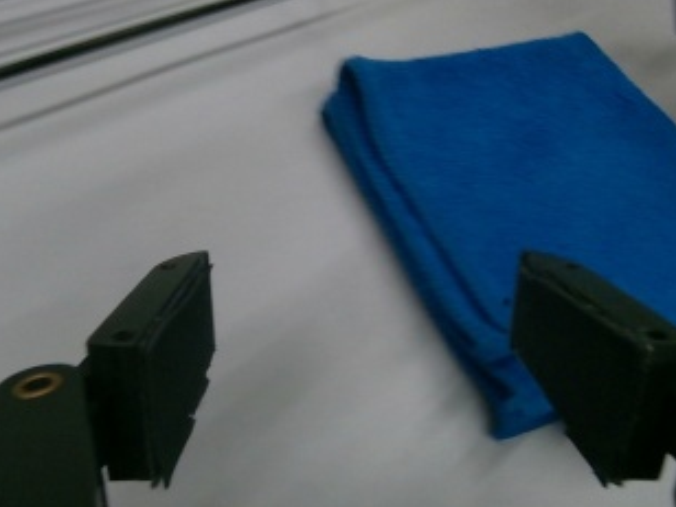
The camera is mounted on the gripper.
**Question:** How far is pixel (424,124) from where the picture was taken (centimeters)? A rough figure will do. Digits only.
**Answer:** 20

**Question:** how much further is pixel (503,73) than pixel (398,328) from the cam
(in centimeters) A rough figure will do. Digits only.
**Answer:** 7

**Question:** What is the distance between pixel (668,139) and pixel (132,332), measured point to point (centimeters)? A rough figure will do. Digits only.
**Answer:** 26

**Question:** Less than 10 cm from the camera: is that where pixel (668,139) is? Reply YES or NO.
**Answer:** NO.

